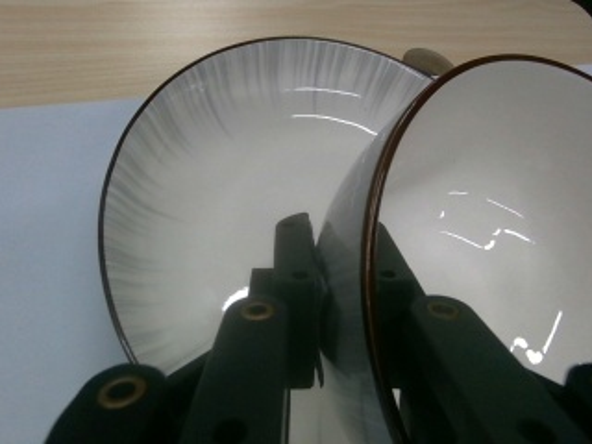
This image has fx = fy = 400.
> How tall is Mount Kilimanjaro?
Mount Kilimanjaro is about 5,895 metres tall.
> Judging by depth only, is the bowl seen at [526, 230] nearer to the viewer than the plate seen at [211, 195]?
Yes
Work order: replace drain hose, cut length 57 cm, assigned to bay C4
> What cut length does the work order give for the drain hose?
57 cm
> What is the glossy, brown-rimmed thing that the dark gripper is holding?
A bowl
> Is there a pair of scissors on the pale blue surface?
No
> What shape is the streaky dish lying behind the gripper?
The streaky dish is round.
> Pick the nearer of the surface at [579, 287] and the surface at [58, 152].
That would be the surface at [579, 287].
